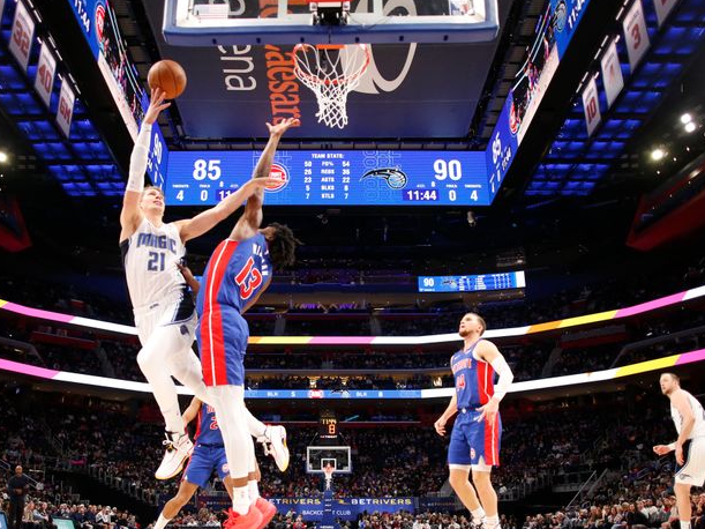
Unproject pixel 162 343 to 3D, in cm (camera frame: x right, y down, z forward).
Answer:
(-121, 50, 411)

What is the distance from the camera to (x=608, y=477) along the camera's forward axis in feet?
76.0

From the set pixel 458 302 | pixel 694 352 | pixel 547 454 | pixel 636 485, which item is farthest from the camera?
pixel 458 302

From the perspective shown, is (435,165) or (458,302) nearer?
(435,165)

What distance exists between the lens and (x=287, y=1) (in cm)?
716

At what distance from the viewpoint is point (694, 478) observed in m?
7.13

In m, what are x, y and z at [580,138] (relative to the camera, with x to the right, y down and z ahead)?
(6.27, -3.47, 18.51)

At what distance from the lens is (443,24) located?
701 cm

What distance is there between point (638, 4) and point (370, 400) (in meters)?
21.8

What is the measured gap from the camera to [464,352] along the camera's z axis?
6118mm

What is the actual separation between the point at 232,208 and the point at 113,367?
92.9 ft

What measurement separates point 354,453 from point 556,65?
71.5ft

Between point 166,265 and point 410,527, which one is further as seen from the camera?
point 410,527

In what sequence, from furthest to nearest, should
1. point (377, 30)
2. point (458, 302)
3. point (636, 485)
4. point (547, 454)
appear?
1. point (458, 302)
2. point (547, 454)
3. point (636, 485)
4. point (377, 30)

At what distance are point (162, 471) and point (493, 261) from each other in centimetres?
3047

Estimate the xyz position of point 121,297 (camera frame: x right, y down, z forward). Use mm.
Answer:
(-12048, 1717, 33739)

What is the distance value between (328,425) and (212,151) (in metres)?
17.7

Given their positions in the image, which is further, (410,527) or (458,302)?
(458,302)

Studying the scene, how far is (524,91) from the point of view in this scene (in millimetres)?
16049

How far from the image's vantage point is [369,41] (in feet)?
23.6

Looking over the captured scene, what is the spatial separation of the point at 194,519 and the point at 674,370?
60.5 ft

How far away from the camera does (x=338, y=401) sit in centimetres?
3114

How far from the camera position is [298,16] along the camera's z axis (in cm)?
713
